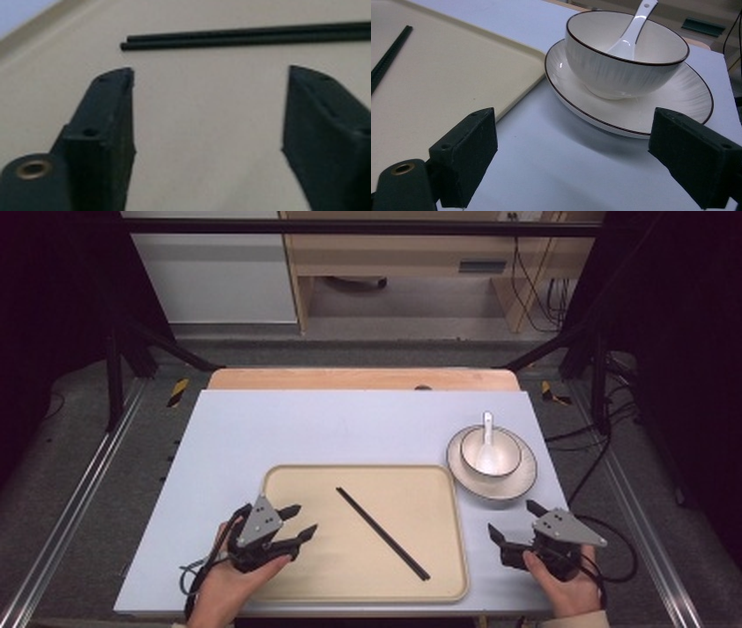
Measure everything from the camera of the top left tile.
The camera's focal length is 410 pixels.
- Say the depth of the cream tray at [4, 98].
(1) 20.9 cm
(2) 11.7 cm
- (1)
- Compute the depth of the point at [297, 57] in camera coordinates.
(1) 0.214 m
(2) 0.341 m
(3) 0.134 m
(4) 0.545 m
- (1)
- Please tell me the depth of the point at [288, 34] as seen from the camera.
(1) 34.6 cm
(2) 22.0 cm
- (2)
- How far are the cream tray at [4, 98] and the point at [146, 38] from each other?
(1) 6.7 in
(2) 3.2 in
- (2)
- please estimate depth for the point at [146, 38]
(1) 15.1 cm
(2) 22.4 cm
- (2)
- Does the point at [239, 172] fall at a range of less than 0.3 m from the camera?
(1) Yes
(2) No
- (1)
